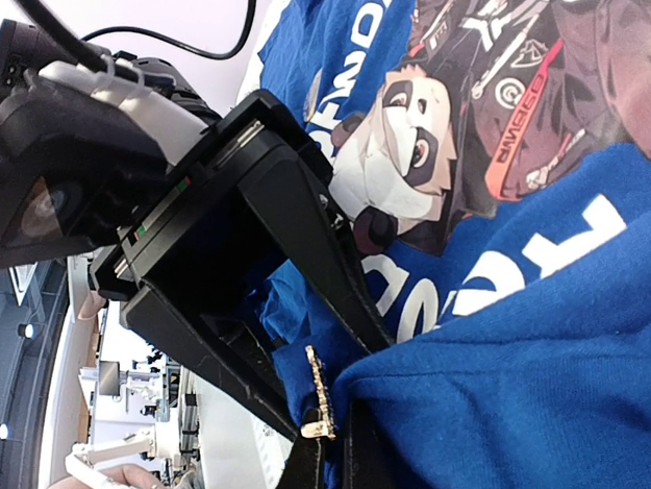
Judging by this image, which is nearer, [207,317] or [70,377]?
[207,317]

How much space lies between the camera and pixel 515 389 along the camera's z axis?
0.070 meters

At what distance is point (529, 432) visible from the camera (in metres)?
0.065

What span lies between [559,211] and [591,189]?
0.035 ft

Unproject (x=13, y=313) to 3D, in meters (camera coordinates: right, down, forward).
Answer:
(-4.047, 0.905, 3.378)

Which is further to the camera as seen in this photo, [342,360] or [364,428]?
[342,360]

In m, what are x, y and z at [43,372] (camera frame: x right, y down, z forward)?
(-3.712, 1.703, 3.518)

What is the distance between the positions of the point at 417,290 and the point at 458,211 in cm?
3.4

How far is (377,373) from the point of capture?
89mm

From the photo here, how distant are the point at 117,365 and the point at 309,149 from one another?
3.773m

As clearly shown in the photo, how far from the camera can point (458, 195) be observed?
0.119 m

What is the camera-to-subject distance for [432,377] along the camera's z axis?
0.082 m

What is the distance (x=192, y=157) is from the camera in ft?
0.389

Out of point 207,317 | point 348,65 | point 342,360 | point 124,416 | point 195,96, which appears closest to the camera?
point 342,360

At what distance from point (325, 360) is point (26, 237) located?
87 mm

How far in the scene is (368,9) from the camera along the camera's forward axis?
0.187m

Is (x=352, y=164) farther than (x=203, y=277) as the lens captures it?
Yes

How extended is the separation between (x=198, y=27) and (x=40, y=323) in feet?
17.049

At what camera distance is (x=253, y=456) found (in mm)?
297

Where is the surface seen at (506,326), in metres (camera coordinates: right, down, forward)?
(0.042, 0.019, 0.074)

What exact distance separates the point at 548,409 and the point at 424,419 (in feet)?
0.100

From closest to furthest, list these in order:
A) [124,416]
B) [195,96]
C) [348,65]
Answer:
[195,96] → [348,65] → [124,416]

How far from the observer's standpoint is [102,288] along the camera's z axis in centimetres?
12.3
